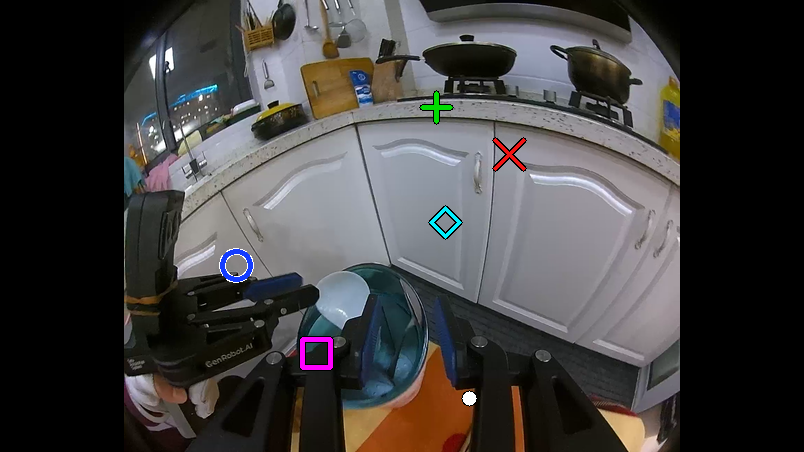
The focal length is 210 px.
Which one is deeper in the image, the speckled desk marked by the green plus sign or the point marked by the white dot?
the speckled desk marked by the green plus sign

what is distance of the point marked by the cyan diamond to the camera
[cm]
~65.2 centimetres

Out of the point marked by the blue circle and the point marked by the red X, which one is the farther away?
the point marked by the blue circle

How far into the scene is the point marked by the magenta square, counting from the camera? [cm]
~7.2 centimetres

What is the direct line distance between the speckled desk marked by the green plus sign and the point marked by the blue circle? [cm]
~65.1 centimetres

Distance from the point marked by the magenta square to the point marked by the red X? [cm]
~48.5 centimetres

